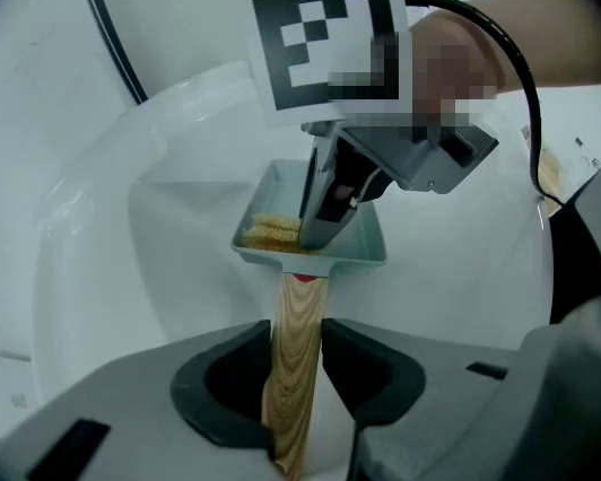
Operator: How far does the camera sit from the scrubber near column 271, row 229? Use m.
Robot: Roughly 0.174 m from the viewpoint.
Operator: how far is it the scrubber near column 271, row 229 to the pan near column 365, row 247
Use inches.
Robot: Estimated: 5.3 in.
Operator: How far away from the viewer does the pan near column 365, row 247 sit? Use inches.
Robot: 9.0 in from the camera.
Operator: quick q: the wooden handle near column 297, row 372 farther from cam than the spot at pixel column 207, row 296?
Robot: no
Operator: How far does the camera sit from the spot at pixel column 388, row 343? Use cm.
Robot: It's 6.3 cm away.
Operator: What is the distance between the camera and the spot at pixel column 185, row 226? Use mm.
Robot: Looks like 205 mm.
